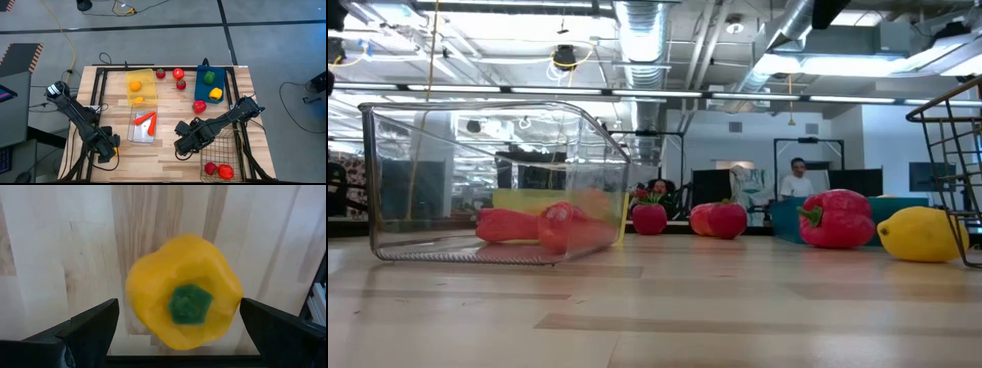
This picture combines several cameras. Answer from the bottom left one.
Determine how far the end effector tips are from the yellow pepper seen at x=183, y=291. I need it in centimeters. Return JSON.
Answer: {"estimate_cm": 1.1}
